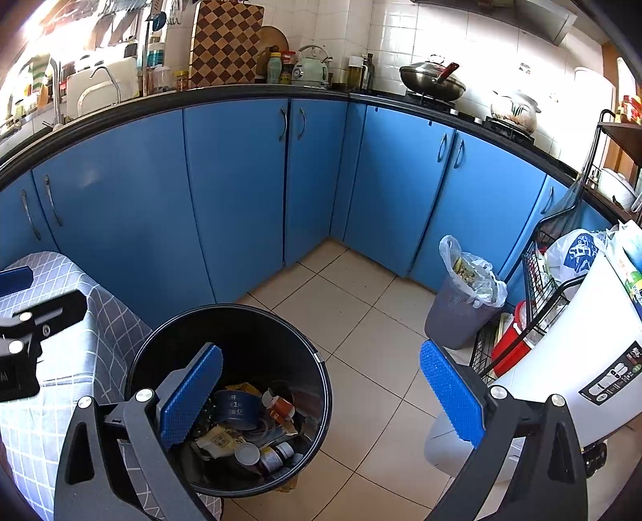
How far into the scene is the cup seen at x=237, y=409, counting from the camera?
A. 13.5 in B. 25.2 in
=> A. 13.5 in
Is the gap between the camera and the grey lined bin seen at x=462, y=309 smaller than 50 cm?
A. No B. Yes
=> A. No
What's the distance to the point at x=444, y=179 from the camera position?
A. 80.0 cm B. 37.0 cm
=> A. 80.0 cm
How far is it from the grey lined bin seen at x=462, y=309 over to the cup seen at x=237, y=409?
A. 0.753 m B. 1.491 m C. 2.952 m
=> A. 0.753 m
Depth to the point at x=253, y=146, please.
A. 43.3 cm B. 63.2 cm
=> B. 63.2 cm
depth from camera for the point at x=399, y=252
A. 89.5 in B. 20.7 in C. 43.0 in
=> C. 43.0 in
